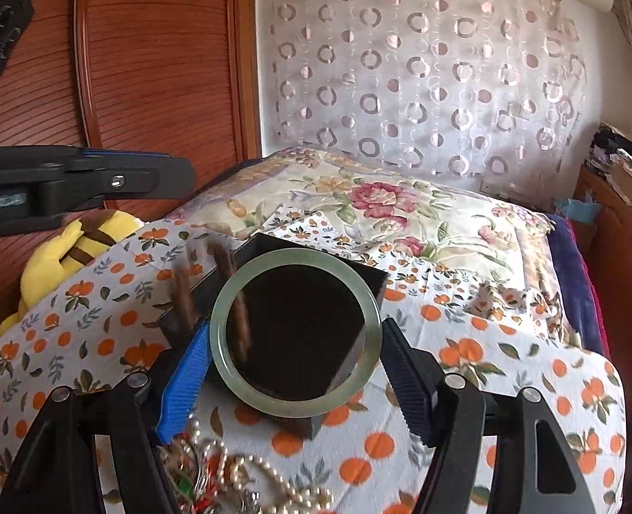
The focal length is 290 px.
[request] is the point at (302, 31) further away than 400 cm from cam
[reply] no
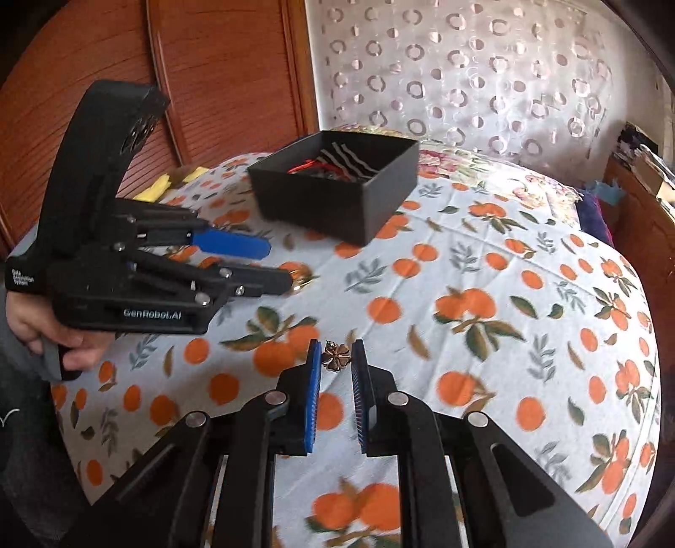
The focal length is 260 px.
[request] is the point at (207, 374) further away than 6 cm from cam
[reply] yes
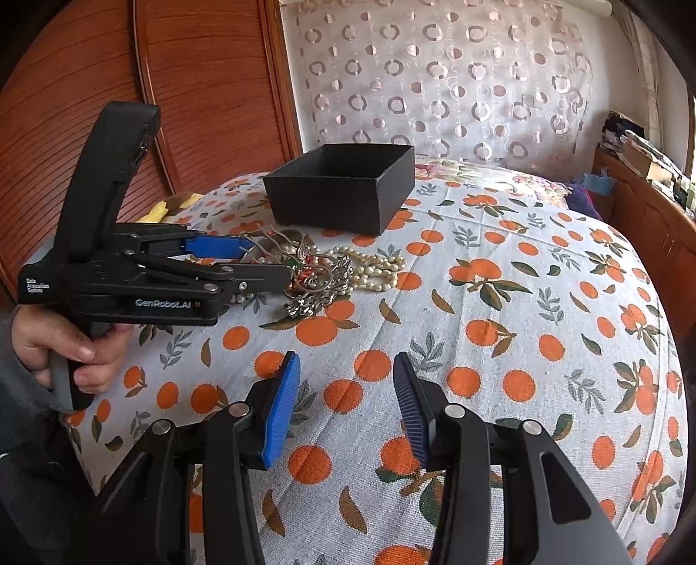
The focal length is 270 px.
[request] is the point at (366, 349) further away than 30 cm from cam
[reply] no
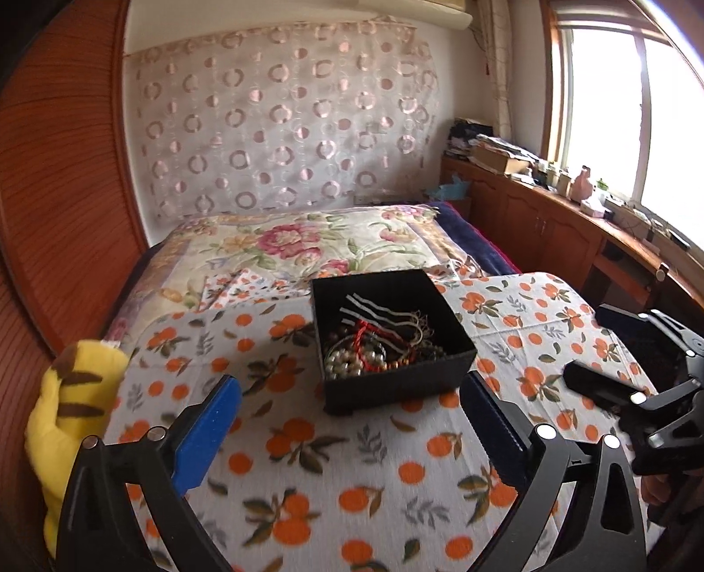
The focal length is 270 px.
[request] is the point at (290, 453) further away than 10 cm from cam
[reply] yes
